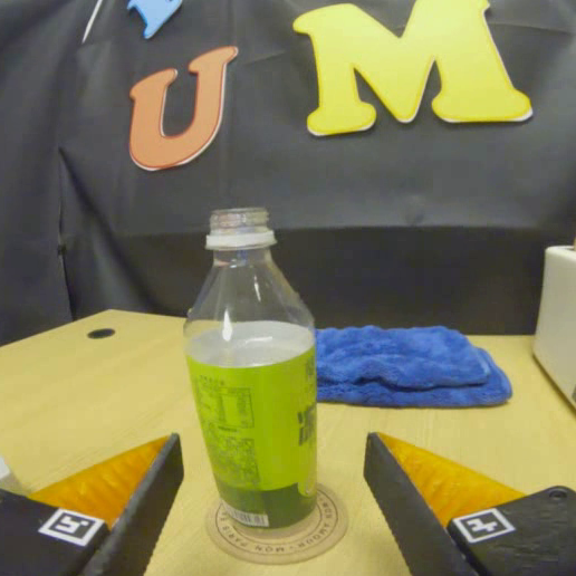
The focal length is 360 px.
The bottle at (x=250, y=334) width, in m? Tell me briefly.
About 0.054 m.
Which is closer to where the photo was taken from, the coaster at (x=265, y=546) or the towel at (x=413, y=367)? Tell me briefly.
the coaster
